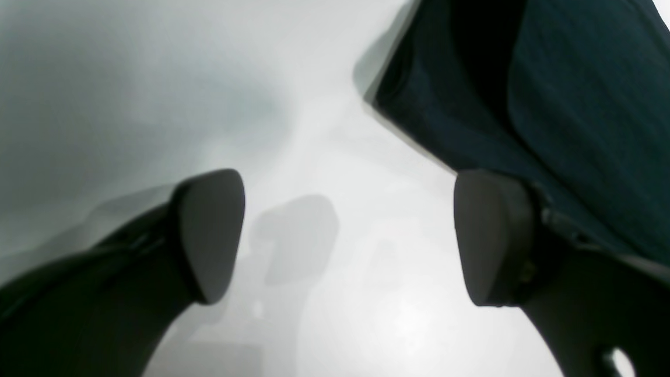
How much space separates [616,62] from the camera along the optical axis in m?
0.265

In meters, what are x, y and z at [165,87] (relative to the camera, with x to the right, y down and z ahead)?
(-0.075, -0.045, 0.146)

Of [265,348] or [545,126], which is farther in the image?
[545,126]

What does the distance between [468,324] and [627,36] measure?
30.5cm

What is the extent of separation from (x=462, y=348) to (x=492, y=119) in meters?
0.147

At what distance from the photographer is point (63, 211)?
13.1cm

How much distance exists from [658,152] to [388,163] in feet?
0.976

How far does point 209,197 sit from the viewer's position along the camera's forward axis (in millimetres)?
84

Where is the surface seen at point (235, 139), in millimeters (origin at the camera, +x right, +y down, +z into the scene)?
(-47, -23, 154)

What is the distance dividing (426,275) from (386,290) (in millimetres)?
26

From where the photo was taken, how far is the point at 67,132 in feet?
0.439

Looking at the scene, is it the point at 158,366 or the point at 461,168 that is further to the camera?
the point at 461,168

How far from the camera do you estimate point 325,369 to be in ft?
0.521

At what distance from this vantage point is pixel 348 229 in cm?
16.8

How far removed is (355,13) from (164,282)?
0.167 m

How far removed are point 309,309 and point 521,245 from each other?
116 millimetres

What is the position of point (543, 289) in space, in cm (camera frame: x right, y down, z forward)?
(4.7, 2.3, 6.8)

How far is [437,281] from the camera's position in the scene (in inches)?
7.14

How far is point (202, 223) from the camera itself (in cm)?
8.0

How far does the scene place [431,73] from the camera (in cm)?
19.1
